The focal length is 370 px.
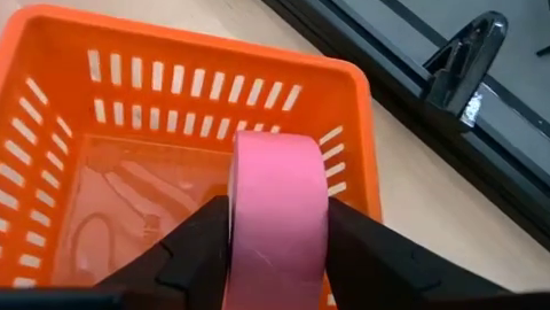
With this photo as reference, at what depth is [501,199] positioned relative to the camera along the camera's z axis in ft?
0.654

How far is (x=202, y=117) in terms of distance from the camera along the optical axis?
143 millimetres

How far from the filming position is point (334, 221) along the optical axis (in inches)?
3.69

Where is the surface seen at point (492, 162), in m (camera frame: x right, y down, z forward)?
(0.105, 0.004, 0.189)

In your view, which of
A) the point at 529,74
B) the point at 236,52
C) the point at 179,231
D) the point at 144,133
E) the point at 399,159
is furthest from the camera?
the point at 529,74

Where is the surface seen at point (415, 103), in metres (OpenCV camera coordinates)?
(0.070, -0.026, 0.193)

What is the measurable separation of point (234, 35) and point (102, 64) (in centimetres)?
8.9

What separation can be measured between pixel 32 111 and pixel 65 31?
0.094 feet

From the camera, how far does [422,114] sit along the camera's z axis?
193 mm

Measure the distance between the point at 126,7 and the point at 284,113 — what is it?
0.104 meters

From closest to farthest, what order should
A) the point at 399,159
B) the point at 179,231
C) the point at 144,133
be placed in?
the point at 179,231 < the point at 144,133 < the point at 399,159

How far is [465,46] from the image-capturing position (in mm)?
205

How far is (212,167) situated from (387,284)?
4.18 inches

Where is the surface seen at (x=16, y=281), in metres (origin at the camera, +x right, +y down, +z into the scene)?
(-0.085, 0.042, 0.115)

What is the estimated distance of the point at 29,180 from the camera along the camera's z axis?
0.109 metres

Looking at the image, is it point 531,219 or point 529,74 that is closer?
point 531,219

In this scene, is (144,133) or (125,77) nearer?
(125,77)

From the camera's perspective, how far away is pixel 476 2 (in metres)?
1.716

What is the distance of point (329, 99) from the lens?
0.133m

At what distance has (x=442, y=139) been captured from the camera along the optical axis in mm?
198

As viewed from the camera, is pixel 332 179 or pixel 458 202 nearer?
pixel 332 179

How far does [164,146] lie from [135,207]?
0.029 metres

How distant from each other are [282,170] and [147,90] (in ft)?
0.202
